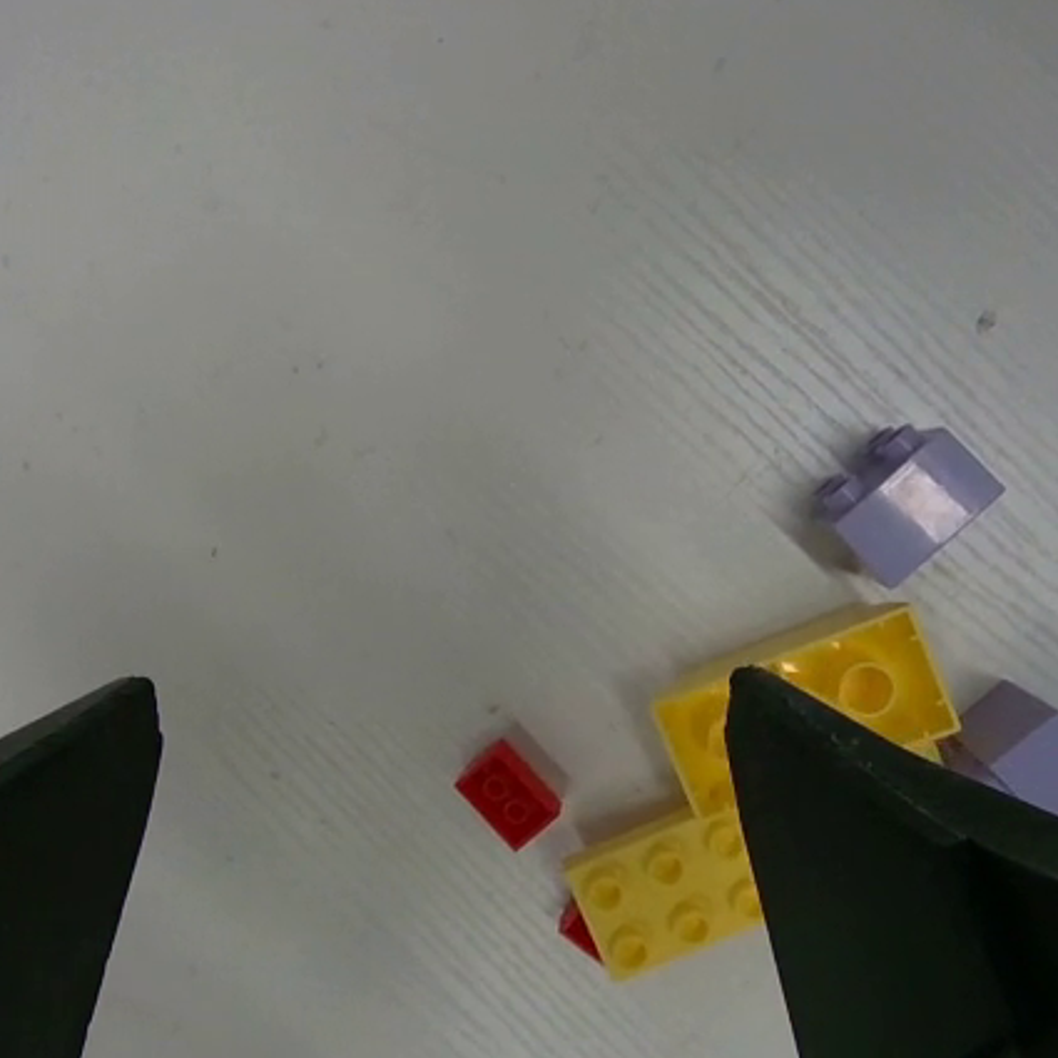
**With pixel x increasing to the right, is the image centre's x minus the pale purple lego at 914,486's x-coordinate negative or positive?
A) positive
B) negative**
B)

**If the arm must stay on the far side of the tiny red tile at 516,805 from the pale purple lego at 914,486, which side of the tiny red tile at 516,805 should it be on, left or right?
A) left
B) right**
A)

